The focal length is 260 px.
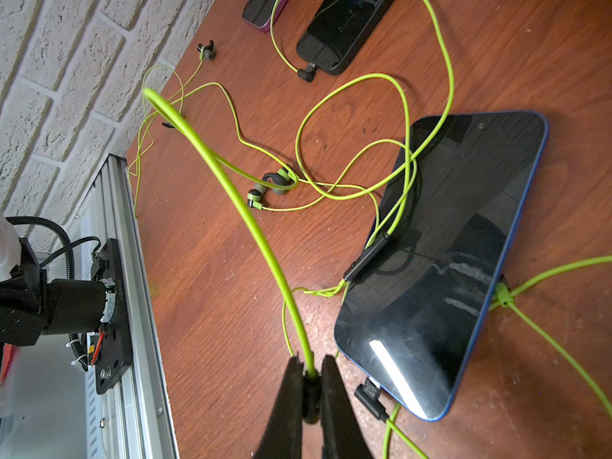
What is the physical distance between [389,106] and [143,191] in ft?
1.228

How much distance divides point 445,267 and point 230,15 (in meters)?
0.400

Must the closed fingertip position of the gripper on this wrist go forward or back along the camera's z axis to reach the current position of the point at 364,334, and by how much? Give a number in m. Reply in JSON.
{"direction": "forward", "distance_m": 0.050}

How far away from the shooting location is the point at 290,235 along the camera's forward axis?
0.207m

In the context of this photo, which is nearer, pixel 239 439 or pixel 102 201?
pixel 239 439

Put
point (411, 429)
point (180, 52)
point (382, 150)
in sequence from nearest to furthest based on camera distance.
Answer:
point (411, 429), point (382, 150), point (180, 52)

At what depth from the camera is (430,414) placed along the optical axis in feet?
0.384

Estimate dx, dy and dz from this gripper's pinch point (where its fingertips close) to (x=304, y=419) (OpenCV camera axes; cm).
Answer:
(-0.4, -0.2, -2.7)

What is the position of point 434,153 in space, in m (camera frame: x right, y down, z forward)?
(0.073, -0.040, 0.143)

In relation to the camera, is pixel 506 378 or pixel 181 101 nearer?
pixel 506 378

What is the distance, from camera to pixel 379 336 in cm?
14.0

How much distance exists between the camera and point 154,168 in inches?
15.22

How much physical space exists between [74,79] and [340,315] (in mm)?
557

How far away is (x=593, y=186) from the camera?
11.0 centimetres

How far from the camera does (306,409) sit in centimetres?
7.1

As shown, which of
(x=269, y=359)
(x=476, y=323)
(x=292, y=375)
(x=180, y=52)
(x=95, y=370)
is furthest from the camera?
(x=180, y=52)

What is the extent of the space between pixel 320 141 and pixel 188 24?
41.5 centimetres

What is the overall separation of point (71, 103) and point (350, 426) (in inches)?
24.10

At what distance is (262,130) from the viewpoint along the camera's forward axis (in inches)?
10.05

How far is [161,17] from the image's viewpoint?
1.398 ft

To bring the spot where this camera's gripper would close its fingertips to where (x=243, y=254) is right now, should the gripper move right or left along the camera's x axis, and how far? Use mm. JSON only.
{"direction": "left", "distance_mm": 59}

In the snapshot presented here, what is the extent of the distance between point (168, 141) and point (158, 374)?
283 mm

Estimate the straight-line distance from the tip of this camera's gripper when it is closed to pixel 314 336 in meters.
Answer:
0.083

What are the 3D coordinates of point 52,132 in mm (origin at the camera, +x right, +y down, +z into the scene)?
(-444, -158, 462)

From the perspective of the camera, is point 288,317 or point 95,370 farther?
point 95,370

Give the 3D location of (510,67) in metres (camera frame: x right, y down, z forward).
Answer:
(0.113, -0.083, 0.138)

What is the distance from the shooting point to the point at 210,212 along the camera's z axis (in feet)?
0.914
